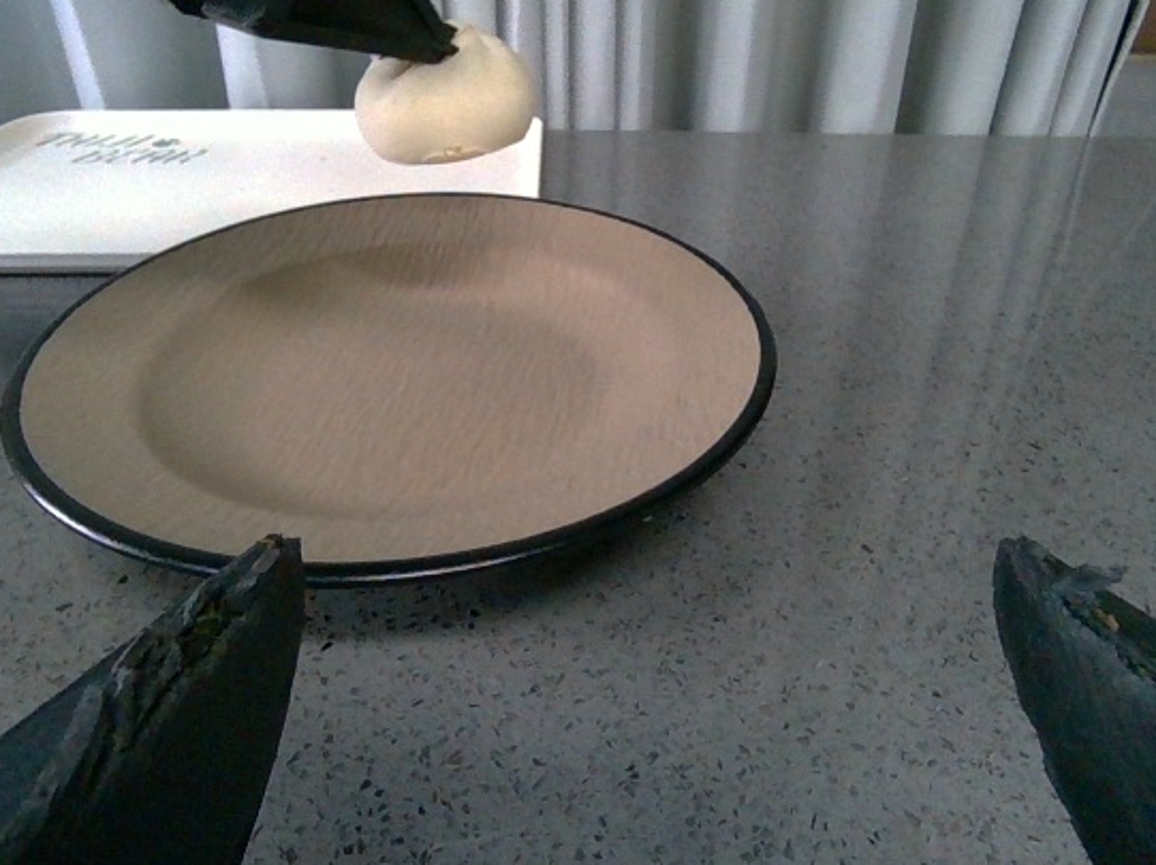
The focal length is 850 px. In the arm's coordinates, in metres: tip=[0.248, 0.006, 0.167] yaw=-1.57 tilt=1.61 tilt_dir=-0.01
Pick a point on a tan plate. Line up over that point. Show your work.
Tan plate: pixel (424, 383)
Spot straight below the gripper: below the picture
Gap right in the picture ≈ -0.057 m
Gap up in the picture ≈ 0.183 m
Picture right, in the arm's axes = (cos(yaw), sin(yaw)) = (cos(-1.57), sin(-1.57)) = (0.001, -1.000)
Picture up, in the arm's axes = (-sin(yaw), cos(yaw)) = (1.000, 0.001)
Move = gap right × picture right + gap up × picture up = -0.057 × (0.001, -1.000) + 0.183 × (1.000, 0.001) = (0.183, 0.057) m
Goal = tip + move = (0.248, 0.006) + (0.183, 0.057) = (0.431, 0.063) m
Distance to move = √(0.183² + 0.057²) = 0.192 m
Lined up to begin with (within 0.02 m)? 0.192 ≥ 0.02, so no
